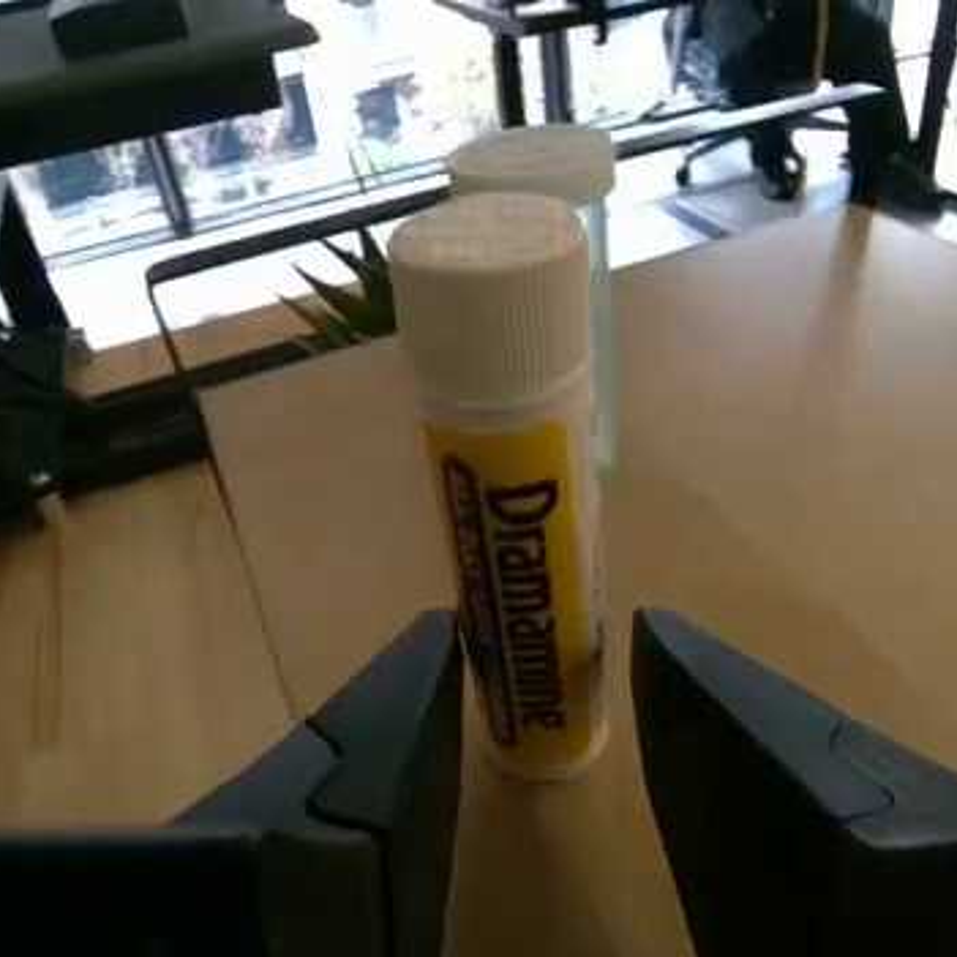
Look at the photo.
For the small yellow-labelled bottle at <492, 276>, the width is 1.6 cm.
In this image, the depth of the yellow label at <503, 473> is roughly 8.4 cm.
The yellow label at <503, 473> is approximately 1.4 cm in width.
